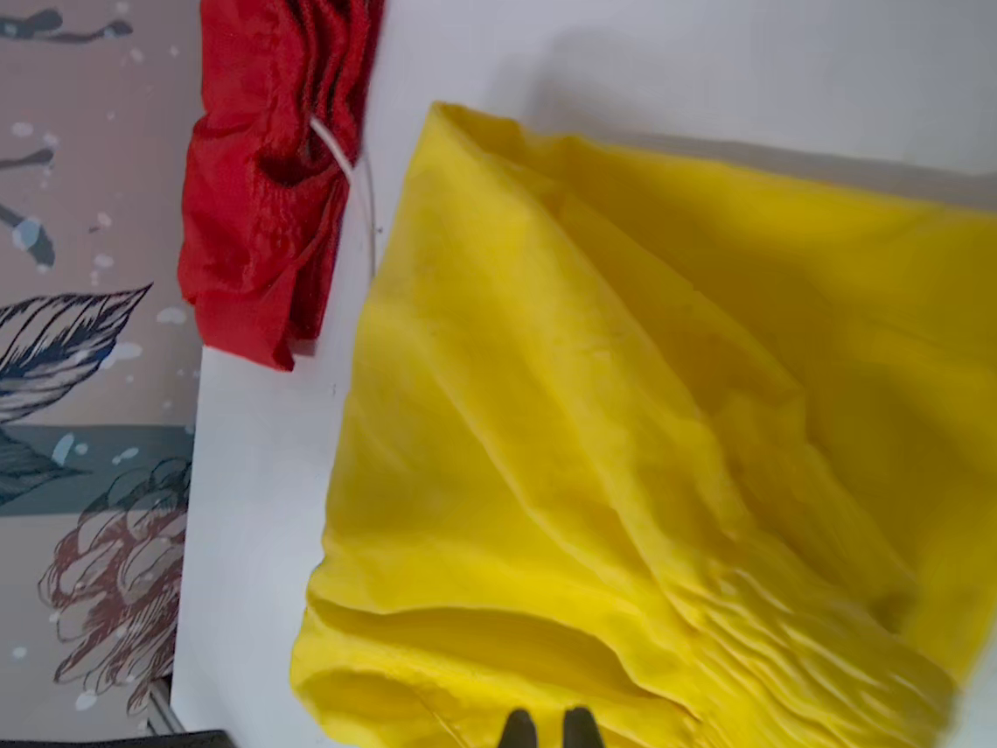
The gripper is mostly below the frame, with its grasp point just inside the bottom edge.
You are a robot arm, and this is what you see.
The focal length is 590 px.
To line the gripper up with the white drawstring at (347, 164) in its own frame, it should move 13 cm to the left and 4 cm up.
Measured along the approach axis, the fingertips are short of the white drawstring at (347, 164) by 36 cm.
